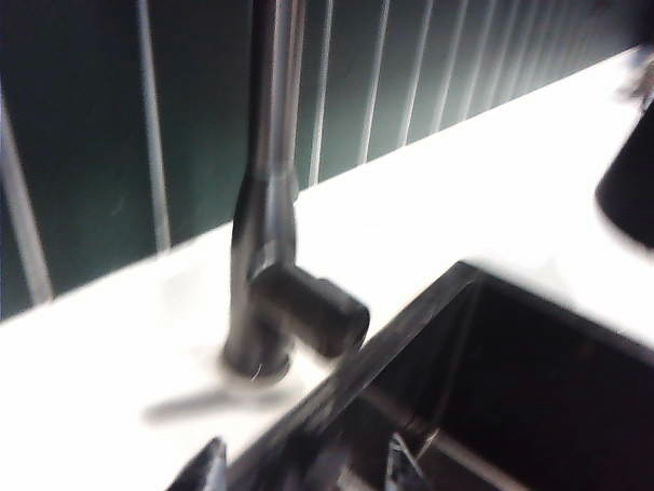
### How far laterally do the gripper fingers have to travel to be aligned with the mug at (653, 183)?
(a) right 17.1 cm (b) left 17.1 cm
(a) right 17.1 cm

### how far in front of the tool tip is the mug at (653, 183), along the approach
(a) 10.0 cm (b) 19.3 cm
(b) 19.3 cm

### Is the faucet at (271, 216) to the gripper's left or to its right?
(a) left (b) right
(a) left

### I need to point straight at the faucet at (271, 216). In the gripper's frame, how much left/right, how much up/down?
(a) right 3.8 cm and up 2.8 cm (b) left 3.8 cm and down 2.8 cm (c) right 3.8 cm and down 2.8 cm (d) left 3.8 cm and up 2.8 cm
(b) left 3.8 cm and down 2.8 cm

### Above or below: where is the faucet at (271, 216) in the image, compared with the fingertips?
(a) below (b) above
(b) above

